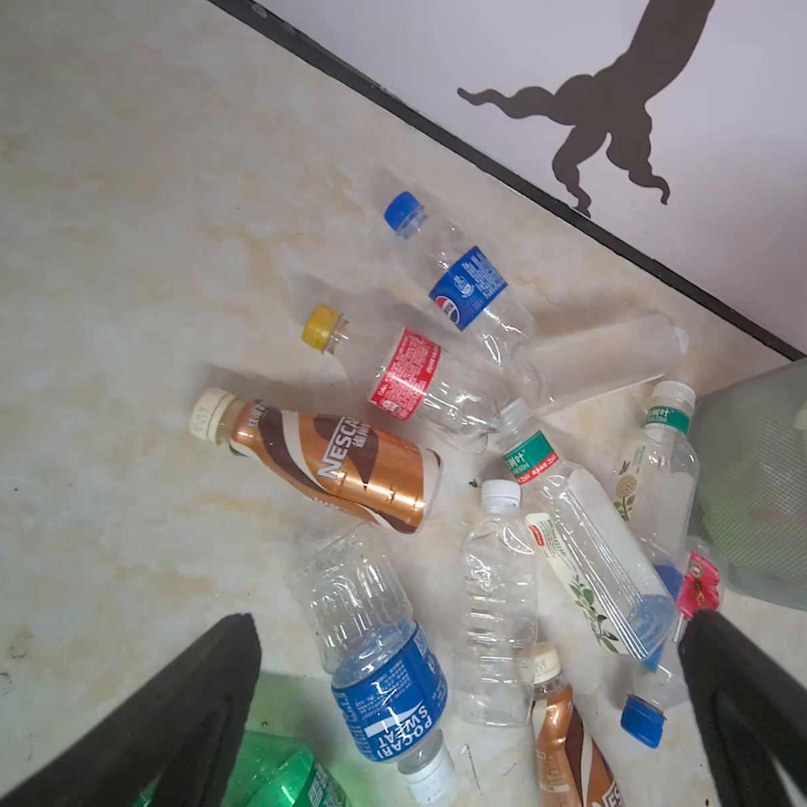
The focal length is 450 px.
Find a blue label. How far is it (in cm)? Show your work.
Location: (395, 704)
Endpoints: (376, 671), (424, 735)
Span in the image = sqrt((424 - 376)^2 + (735 - 671)^2) = 80 px
Actual span: about 4.6 cm
Distance = focal length * actual span / span in the image = 450 * 4.6 / 80 = 25.9 cm
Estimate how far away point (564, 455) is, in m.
0.431
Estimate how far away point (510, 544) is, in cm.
38.7
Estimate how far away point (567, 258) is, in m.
0.490
